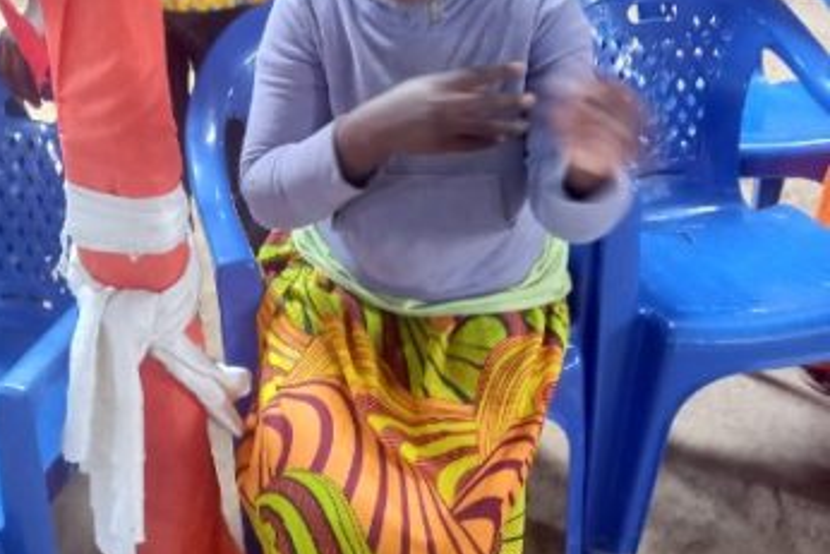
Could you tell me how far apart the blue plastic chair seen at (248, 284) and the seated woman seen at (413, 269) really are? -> 21cm.
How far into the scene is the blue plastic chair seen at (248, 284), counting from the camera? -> 182cm.
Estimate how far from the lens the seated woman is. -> 176cm.
